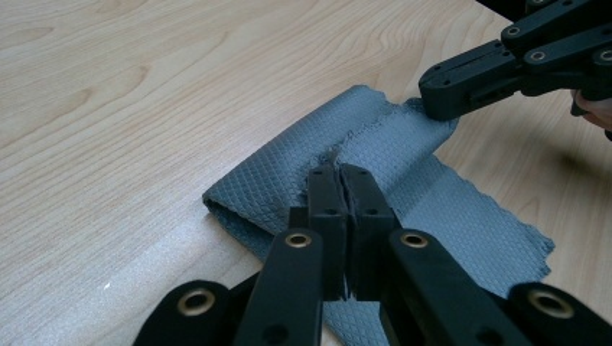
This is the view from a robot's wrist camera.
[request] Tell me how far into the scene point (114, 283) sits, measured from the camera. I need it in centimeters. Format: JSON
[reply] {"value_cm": 12.2}
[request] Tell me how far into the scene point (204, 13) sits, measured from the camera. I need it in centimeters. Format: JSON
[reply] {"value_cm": 22.8}
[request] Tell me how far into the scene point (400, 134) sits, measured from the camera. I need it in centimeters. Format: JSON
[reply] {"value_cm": 13.5}
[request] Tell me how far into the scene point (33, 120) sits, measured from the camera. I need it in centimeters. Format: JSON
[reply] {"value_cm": 15.2}
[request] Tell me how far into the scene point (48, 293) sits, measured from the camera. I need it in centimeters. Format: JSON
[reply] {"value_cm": 11.5}
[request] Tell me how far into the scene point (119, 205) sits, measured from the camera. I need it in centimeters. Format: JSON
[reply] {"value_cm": 13.9}
